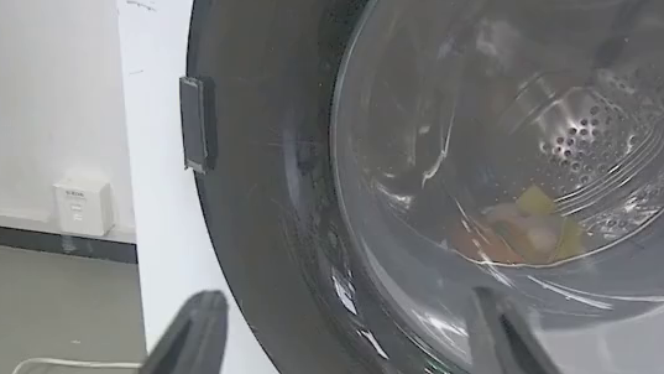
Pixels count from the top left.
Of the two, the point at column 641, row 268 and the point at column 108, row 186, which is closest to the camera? the point at column 641, row 268
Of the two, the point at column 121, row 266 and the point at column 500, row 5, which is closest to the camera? the point at column 500, row 5
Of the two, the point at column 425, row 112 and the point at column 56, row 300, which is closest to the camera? the point at column 425, row 112
